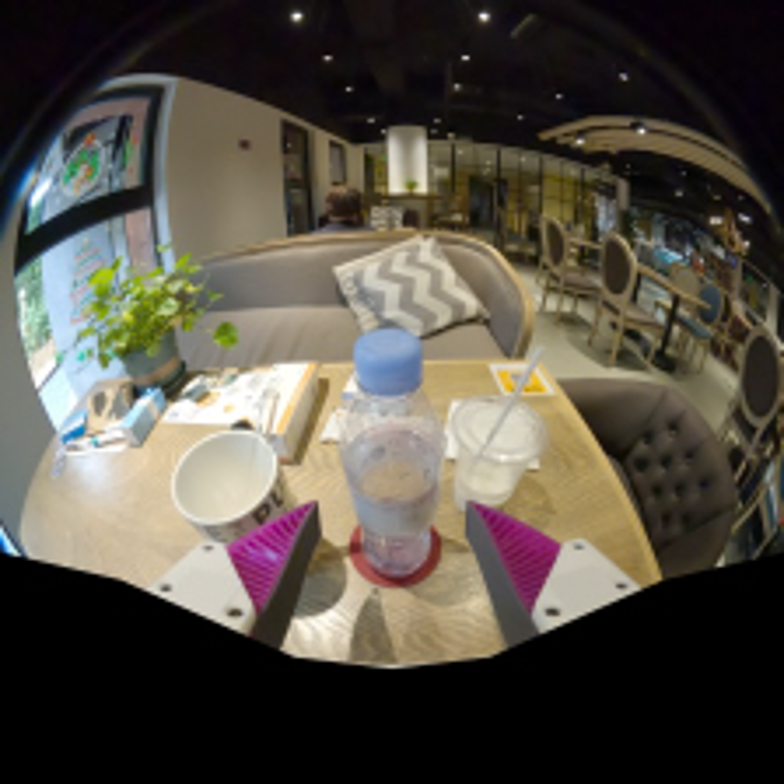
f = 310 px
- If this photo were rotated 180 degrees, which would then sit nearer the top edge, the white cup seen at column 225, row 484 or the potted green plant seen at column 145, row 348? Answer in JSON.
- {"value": "the white cup"}
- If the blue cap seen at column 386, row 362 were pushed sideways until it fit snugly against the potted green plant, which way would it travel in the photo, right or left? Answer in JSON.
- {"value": "left"}
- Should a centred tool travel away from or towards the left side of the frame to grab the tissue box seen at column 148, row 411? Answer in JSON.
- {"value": "towards"}
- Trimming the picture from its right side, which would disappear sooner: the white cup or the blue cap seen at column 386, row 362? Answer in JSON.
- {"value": "the blue cap"}
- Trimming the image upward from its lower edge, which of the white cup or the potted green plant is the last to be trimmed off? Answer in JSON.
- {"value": "the potted green plant"}
